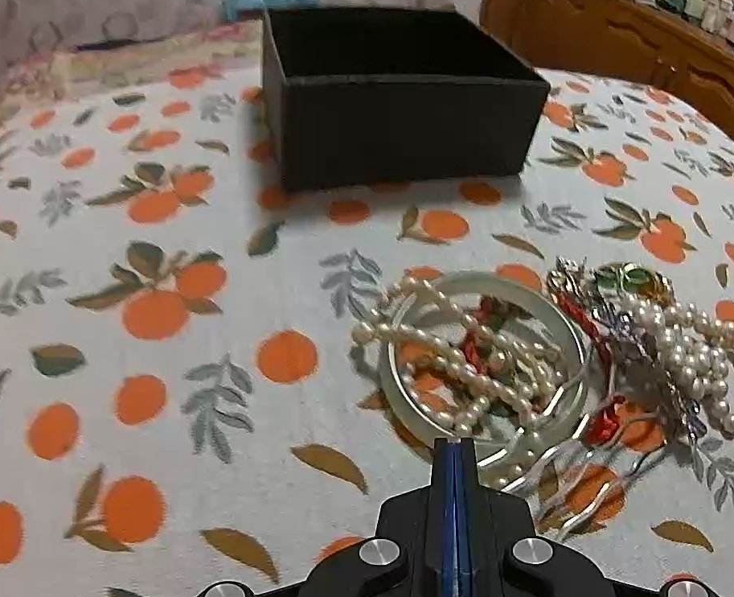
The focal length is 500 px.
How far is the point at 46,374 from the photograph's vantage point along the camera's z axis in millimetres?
152

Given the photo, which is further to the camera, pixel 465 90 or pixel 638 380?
pixel 465 90

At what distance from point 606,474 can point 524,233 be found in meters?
0.12

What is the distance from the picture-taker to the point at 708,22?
1208 mm

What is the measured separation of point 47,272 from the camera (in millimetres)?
185

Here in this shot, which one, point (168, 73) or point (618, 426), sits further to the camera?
point (168, 73)

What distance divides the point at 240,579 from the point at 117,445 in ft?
0.19

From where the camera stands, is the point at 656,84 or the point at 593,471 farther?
the point at 656,84

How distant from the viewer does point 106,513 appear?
0.403 ft

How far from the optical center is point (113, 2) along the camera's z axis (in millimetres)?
1521

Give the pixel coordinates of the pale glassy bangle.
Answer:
[489, 419]

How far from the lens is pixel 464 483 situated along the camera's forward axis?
98 millimetres

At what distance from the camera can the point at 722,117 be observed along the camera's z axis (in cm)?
105.9

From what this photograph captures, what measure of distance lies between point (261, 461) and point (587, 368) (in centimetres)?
11.3

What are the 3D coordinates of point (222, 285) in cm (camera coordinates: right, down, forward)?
(-5.6, -0.6, 18.6)

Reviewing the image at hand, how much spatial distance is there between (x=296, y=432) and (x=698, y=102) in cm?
151.2

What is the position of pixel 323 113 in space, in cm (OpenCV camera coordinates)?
(-2.0, -7.7, 19.9)

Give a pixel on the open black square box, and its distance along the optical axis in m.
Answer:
(403, 137), 0.218 m

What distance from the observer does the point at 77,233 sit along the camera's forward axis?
0.665 feet
